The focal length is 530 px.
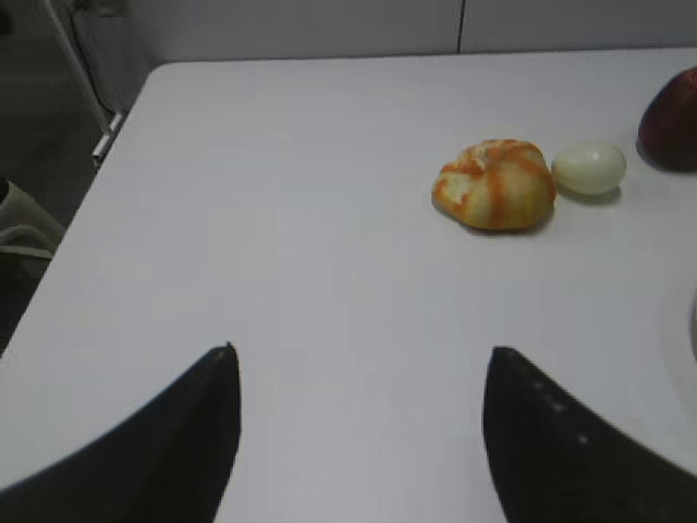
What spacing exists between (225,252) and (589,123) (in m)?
0.399

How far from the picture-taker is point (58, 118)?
6.401 ft

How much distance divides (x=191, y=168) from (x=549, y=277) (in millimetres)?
360

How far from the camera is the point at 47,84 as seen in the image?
210.4 centimetres

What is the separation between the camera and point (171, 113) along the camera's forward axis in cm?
61.4

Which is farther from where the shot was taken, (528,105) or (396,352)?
(528,105)

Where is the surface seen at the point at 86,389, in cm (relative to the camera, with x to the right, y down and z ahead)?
(-19.0, 10.3, 38.7)

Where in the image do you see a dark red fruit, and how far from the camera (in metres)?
(674, 121), 0.480 metres

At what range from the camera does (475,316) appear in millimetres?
416

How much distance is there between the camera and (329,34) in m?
0.655

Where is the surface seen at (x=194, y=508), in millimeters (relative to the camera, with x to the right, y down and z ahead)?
(-27, 45, 92)

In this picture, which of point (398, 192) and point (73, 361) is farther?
point (398, 192)

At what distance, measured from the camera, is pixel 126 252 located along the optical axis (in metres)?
0.476

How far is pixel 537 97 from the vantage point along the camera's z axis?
0.606m

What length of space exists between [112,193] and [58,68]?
6.622 ft

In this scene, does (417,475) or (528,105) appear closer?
(417,475)

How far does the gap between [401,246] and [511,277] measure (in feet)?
0.312

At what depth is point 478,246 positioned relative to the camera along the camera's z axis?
0.464 meters
